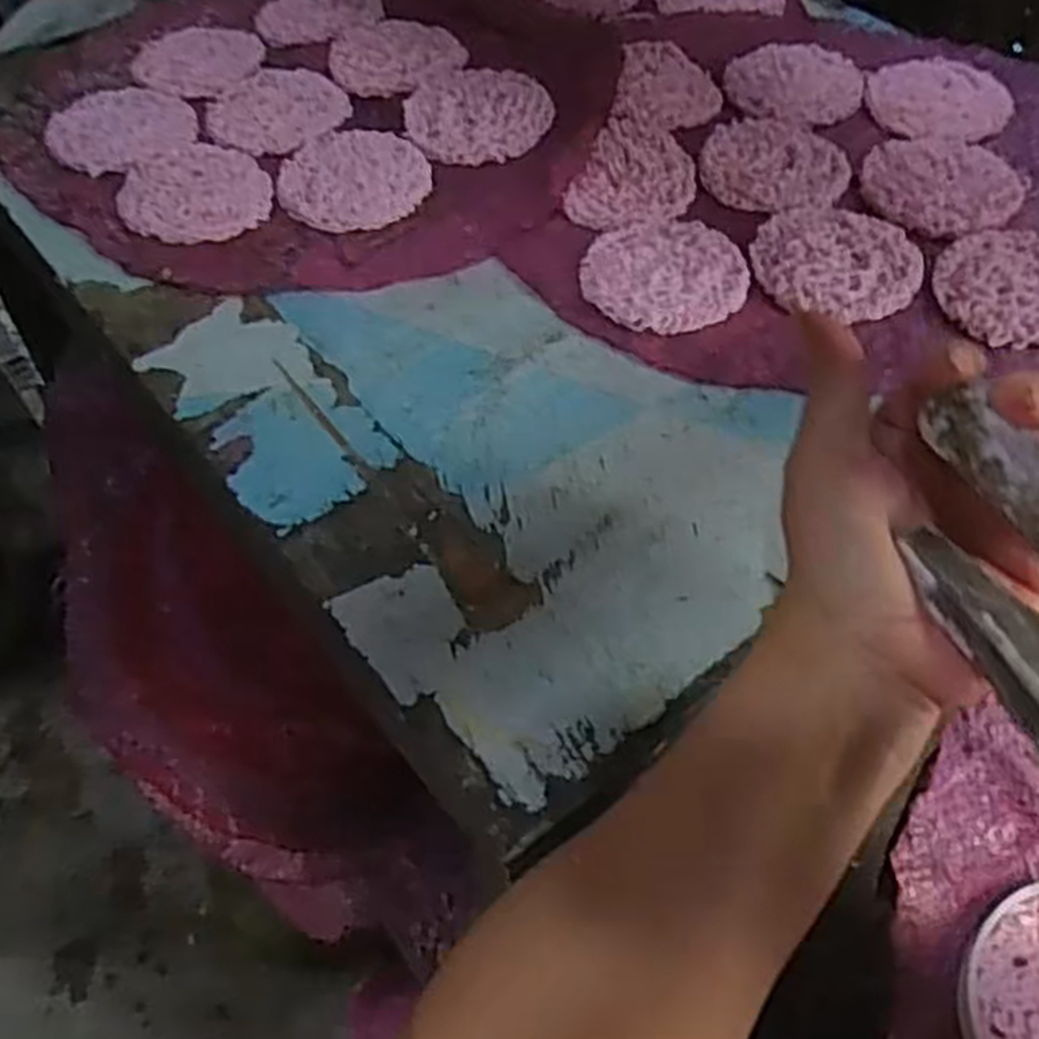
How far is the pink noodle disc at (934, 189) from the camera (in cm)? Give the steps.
Endpoints: (860, 188), (1029, 188)
Actual span ~ 8.9 cm
Apparent span = 1029 - 860 = 169 px
Focal length ~ 1010 px
Distance from the camera = focal length * actual span / apparent span = 1010 * 8.9 / 169 = 53.2 cm
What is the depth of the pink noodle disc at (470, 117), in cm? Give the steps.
Endpoints: (404, 125), (554, 108)
Actual span ~ 8.5 cm
Apparent span = sqrt((554 - 404)**2 + (125 - 108)**2) = 151 px
Distance from the camera = focal length * actual span / apparent span = 1010 * 8.5 / 151 = 56.9 cm
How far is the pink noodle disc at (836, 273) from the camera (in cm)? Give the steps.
Endpoints: (749, 244), (921, 284)
Actual span ~ 8.6 cm
Apparent span = sqrt((921 - 749)**2 + (284 - 244)**2) = 177 px
Distance from the camera = focal length * actual span / apparent span = 1010 * 8.6 / 177 = 49.1 cm
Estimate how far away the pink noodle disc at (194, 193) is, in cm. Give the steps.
Endpoints: (116, 202), (273, 185)
Actual span ~ 8.2 cm
Apparent span = sqrt((273 - 116)**2 + (202 - 185)**2) = 158 px
Distance from the camera = focal length * actual span / apparent span = 1010 * 8.2 / 158 = 52.4 cm
